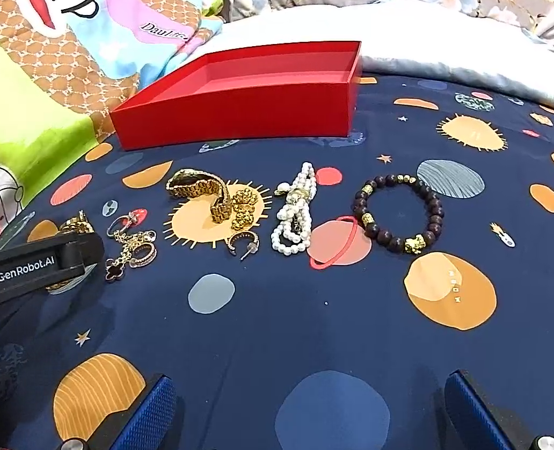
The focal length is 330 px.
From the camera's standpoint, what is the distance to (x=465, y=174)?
0.706 feet

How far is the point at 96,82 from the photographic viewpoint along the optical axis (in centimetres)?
44.6

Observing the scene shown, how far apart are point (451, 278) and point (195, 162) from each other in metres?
0.214

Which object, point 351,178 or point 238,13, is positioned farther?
point 238,13

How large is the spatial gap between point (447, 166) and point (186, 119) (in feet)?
0.750

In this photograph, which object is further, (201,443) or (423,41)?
(423,41)

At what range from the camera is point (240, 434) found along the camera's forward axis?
4.16 inches

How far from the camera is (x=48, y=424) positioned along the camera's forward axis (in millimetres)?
111

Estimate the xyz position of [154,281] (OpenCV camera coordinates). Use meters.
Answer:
(-0.069, 0.029, 0.175)

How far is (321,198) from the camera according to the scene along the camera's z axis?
0.690 feet

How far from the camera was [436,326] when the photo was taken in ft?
0.421

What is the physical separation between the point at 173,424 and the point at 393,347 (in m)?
0.097

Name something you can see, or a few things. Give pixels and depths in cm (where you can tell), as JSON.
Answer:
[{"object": "navy planet-print bedspread", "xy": [332, 310], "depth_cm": 14.4}, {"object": "dark bead bracelet", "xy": [399, 213]}]

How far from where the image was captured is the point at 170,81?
40.5cm

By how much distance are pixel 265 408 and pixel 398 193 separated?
0.506 ft

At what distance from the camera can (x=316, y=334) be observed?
0.445 ft

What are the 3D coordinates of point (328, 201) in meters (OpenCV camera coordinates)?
(0.032, -0.015, 0.207)
